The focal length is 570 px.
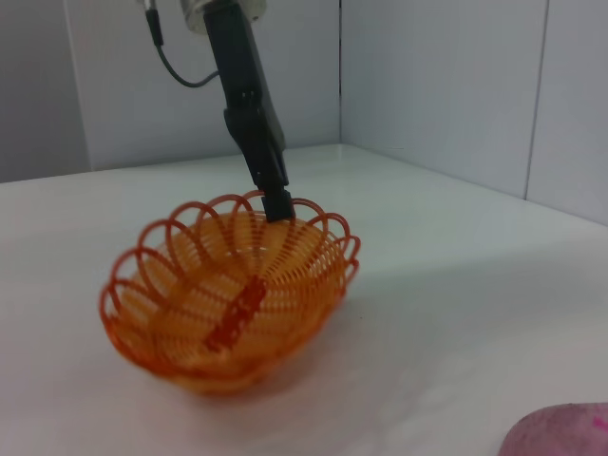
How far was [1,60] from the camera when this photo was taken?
0.78 metres

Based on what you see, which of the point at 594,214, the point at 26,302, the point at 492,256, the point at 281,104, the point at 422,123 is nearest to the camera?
the point at 26,302

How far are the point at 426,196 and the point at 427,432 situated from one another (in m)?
0.42

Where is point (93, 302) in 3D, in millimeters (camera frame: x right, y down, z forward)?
(-158, 53, 422)

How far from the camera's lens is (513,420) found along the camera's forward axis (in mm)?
289

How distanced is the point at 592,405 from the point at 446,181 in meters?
0.52

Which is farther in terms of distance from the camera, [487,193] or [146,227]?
[487,193]

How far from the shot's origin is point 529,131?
61.8cm

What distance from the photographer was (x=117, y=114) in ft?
2.68

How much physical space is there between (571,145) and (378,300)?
29.5 cm

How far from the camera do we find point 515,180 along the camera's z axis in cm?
64.9

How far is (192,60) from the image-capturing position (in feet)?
2.75

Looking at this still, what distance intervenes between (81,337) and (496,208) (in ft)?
1.42

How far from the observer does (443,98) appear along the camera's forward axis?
0.73 m

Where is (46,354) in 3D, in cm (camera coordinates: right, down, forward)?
(-16.2, 7.7, 35.6)

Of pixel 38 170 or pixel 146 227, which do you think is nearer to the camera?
pixel 146 227

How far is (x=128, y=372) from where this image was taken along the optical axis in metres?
0.34
